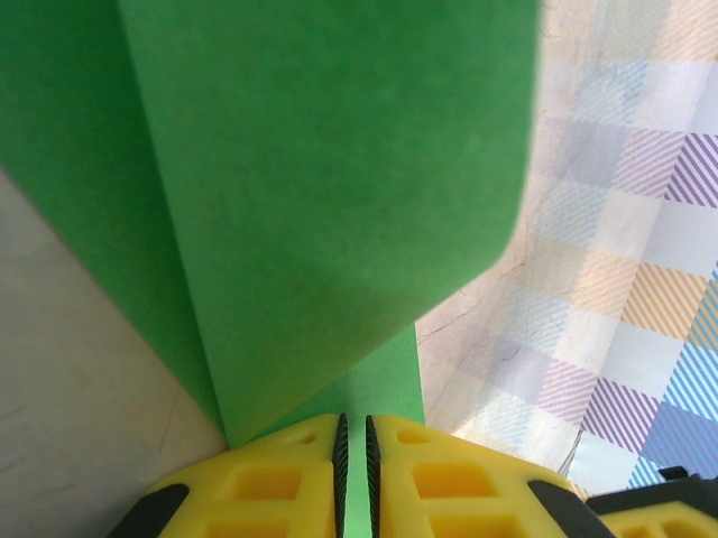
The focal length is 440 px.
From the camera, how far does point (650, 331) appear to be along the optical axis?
1.935ft

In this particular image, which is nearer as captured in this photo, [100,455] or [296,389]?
[100,455]

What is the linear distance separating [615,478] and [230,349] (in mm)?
745

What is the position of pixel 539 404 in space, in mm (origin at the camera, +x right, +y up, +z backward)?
(127, -91, -298)

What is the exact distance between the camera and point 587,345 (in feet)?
1.313

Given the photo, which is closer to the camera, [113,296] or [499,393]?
[113,296]

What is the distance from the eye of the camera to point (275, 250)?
0.069 metres

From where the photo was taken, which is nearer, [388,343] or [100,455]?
[100,455]

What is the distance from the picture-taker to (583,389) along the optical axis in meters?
0.490

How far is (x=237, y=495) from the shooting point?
6.8 cm

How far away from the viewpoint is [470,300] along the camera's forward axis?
0.463ft

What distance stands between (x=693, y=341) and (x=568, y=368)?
0.344 m

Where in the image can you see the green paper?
(336, 191)

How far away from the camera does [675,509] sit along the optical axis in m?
0.123

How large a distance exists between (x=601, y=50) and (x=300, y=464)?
18.5 cm

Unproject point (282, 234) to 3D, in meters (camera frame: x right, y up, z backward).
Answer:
(-0.011, 0.006, -0.069)

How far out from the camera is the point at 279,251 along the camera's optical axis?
0.070 m

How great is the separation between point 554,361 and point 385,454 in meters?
0.260
